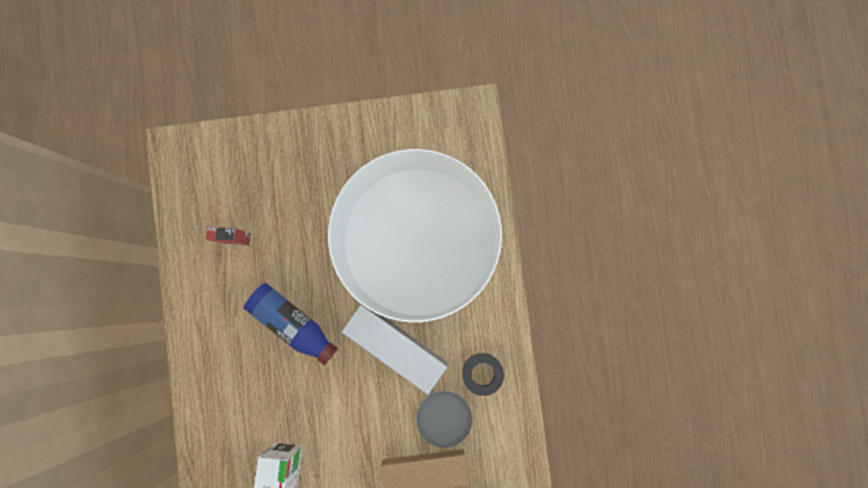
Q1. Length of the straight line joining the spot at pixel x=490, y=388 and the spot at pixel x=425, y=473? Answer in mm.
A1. 141 mm

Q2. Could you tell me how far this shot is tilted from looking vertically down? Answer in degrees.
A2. 5°

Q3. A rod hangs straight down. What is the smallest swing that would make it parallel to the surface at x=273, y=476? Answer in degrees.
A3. 90°

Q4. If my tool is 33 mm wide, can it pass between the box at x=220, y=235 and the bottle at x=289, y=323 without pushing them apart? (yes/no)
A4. yes

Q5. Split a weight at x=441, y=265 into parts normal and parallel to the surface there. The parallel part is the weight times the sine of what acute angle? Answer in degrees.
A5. 0°

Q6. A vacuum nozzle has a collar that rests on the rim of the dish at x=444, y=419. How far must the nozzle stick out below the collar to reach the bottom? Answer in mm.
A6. 9 mm

